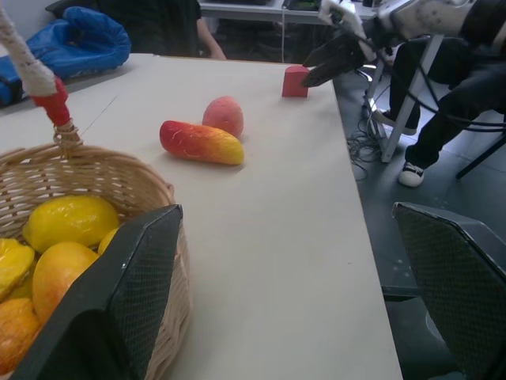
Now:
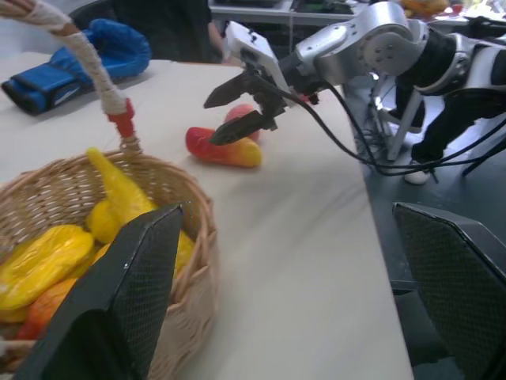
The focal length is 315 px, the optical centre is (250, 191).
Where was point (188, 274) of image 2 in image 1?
hidden
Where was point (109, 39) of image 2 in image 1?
[86, 29]
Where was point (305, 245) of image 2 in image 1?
[289, 252]
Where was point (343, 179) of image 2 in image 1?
[334, 178]
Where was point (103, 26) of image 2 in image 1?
[78, 14]
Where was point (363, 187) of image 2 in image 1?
[355, 189]
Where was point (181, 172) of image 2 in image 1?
[140, 167]
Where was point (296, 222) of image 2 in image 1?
[280, 226]
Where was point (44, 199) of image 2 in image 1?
out of view
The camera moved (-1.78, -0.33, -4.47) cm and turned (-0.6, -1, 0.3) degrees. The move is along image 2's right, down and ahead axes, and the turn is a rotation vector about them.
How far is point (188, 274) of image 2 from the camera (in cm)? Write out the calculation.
Same point in image 1: hidden, so can't triangulate
Estimated depth ≈ 20.4 cm
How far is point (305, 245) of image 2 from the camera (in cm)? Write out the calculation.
Same point in image 1: (289, 252)
Lens distortion: small
With the camera's turn undone = (289, 252) rotated by (0.6, 1, -0.3) degrees = (295, 249)
Parallax in x = 295 - 305 = -10 px
Pixels from centre = 295 - 250 = 45 px
Depth = (focal length · move right - pixels from centre · move ahead) / parallax = (315 · (-1.78) - 45 · (-4.47)) / (-10) = (-560.7 - (-201.15)) / (-10) = -359.55 / (-10) = 36.0 cm
